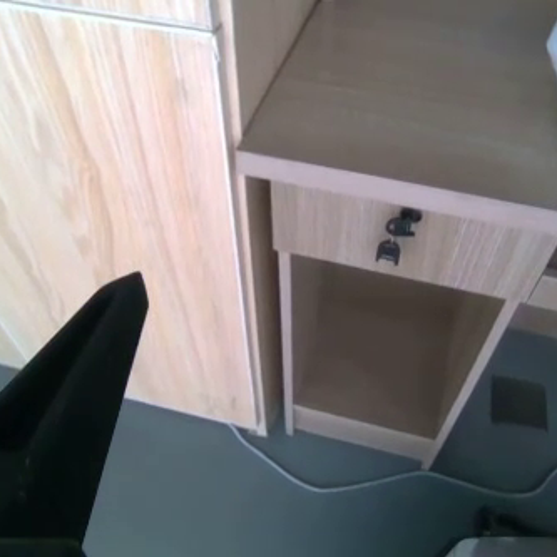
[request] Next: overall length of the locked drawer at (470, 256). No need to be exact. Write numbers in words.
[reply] Twenty-nine centimetres
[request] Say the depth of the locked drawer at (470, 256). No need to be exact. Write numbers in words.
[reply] Fifty-eight centimetres
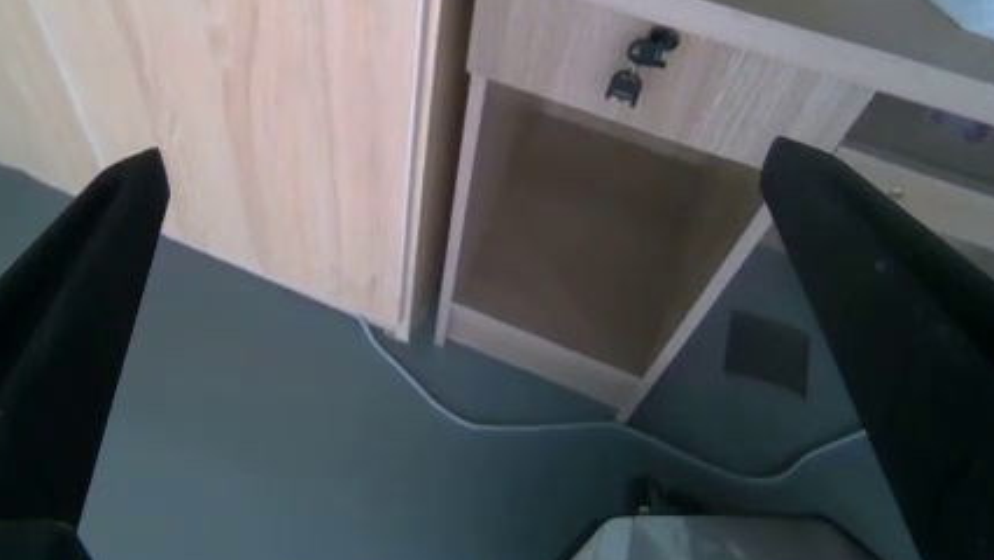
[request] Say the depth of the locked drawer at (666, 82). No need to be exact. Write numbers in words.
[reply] Fifty-nine centimetres
